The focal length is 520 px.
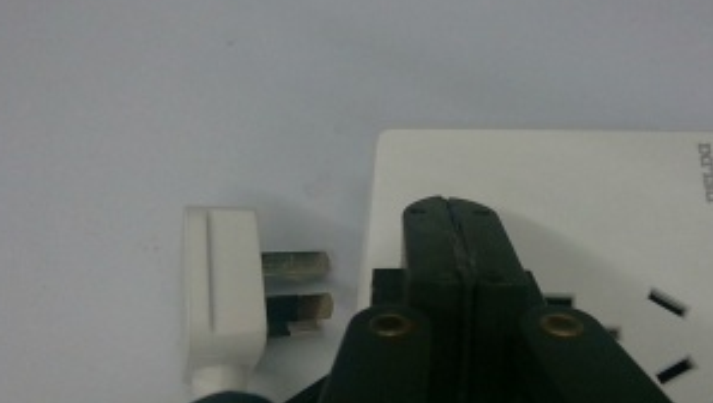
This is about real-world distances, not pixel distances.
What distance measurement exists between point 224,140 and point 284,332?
0.220 ft

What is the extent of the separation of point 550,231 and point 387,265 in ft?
0.133

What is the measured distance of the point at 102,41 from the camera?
7.63 inches

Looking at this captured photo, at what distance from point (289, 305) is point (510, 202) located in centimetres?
5.6

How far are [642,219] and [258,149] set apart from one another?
0.359 ft

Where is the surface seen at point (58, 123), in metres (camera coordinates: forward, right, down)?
(0.183, -0.099, -0.026)

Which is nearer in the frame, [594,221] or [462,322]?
[462,322]

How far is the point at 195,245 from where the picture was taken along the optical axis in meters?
0.115

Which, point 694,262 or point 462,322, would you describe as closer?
point 462,322

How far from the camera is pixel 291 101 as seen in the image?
0.554ft

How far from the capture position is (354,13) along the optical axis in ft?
0.586

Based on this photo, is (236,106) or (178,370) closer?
(178,370)

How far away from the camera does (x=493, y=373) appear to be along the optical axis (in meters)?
0.074

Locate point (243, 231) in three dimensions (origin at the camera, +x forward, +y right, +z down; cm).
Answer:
(11.9, -2.5, 0.7)

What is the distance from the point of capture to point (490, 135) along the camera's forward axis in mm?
124

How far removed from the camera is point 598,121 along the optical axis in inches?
5.77

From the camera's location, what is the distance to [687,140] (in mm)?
114

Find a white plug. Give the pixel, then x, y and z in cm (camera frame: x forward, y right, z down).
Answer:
(229, 293), at (11.1, -2.6, 1.9)
